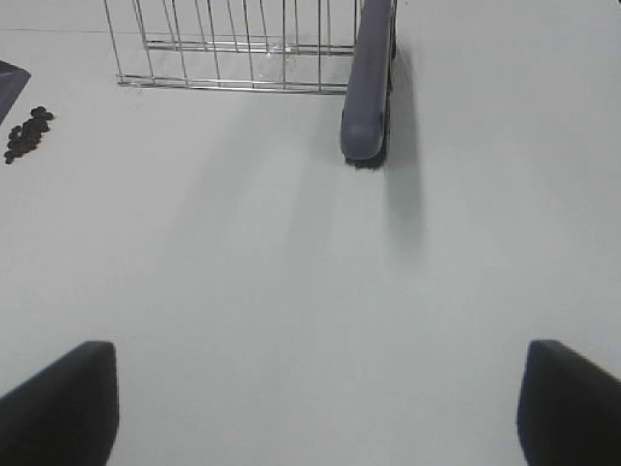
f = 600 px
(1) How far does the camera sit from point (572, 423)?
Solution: 100 mm.
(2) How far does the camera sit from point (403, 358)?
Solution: 412 mm.
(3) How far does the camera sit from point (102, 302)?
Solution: 448 mm.
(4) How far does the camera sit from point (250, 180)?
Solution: 543 mm.
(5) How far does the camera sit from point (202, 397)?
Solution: 395 mm.
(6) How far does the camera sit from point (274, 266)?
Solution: 470 mm.
